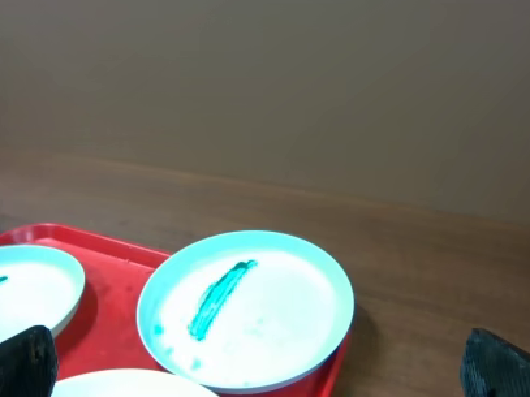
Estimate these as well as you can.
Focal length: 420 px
measured fingertip distance to the wet tray at <99, 342>:
30.0 centimetres
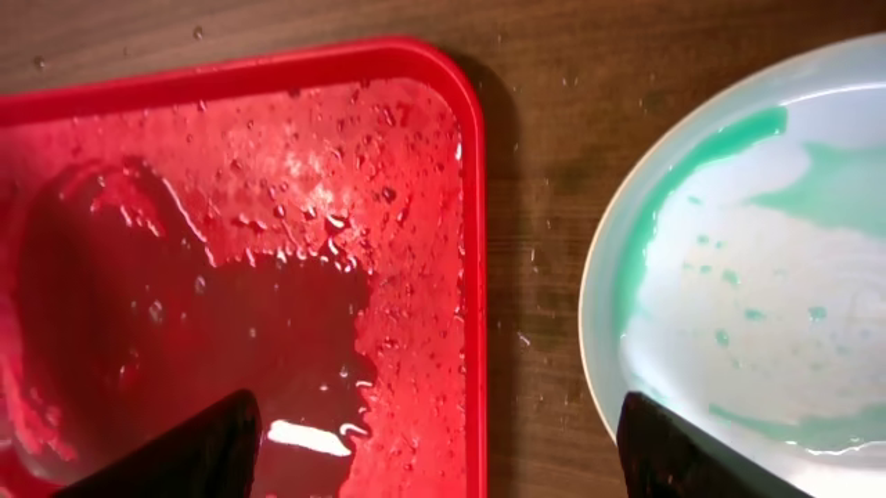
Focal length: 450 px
measured fingertip distance to the filmy plate at <734, 302>:
14.2 centimetres
